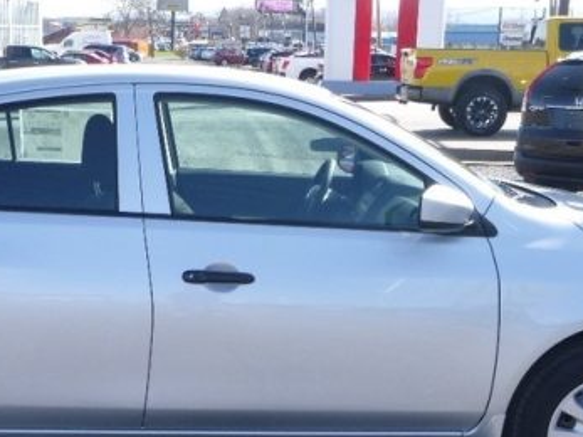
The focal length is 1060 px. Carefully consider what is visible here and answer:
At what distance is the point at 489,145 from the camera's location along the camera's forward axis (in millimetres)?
18136

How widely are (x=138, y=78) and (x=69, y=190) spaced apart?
514 millimetres

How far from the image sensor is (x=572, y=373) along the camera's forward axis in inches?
156

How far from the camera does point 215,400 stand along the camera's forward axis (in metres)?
3.81

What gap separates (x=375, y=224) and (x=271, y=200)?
396mm

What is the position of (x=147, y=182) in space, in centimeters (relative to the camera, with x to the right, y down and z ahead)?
(-52, -13, 383)

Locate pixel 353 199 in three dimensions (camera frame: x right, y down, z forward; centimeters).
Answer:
(23, -7, 396)

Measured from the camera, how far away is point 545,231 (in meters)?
3.99

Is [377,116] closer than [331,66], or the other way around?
[377,116]

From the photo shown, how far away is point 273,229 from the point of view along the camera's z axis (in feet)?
12.6

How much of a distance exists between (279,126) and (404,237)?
2.08ft

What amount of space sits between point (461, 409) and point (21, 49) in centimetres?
3368

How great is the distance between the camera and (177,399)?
3.80 metres

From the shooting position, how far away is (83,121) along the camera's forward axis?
12.9 feet

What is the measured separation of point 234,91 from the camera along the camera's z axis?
4006 millimetres

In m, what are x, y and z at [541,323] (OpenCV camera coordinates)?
(0.89, 0.38, 3.89)

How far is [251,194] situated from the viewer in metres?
4.03

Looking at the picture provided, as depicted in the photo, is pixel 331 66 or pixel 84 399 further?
pixel 331 66

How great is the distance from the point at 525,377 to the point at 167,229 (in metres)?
1.42

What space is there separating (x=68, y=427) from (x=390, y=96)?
30.1 meters
